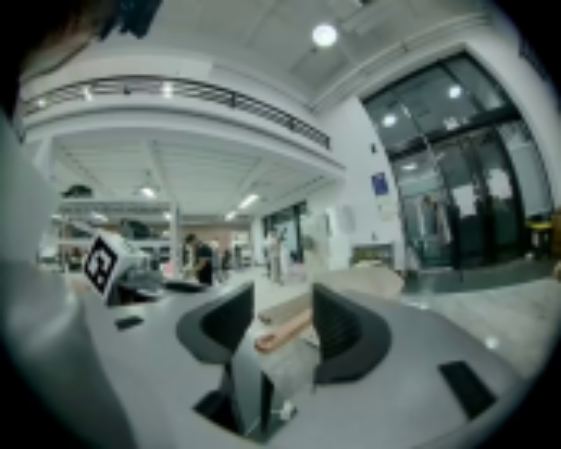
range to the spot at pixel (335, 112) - 2.81 metres
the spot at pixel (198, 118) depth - 1.17 metres
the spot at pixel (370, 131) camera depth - 2.22 metres
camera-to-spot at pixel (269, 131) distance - 1.66 metres
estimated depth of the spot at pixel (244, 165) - 2.43 metres
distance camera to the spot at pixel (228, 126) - 1.39 metres
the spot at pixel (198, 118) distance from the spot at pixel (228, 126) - 0.39 metres
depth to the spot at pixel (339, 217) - 2.62 metres
